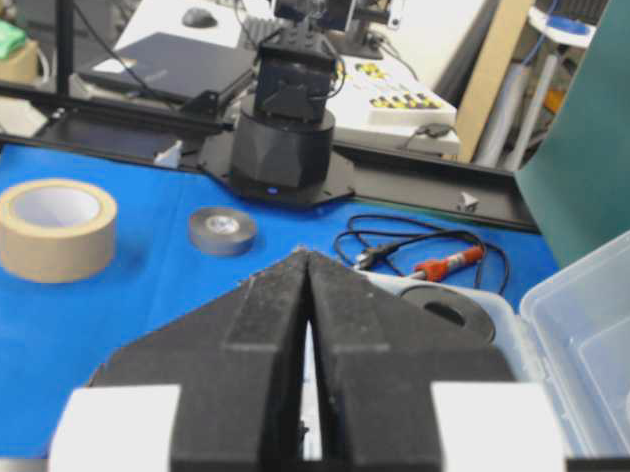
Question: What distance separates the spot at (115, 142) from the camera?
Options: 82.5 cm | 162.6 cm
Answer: 82.5 cm

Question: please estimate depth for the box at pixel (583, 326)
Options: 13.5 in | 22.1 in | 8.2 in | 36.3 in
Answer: 22.1 in

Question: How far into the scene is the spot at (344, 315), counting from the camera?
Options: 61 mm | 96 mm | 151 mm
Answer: 96 mm

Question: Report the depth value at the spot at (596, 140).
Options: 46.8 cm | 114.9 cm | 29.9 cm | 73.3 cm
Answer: 73.3 cm

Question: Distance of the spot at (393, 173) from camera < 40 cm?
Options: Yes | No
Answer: No

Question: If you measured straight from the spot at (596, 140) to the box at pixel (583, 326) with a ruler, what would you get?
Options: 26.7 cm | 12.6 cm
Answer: 26.7 cm

